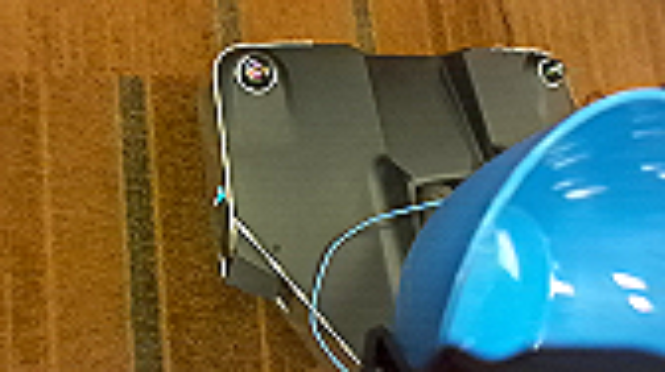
The depth at the surface at [267, 156] is 46.2 centimeters.
Looking at the surface at [77, 25] and the surface at [480, 128], the camera sits closer to the surface at [480, 128].
The surface at [164, 61] appears at a camera distance of 71.6 centimeters.
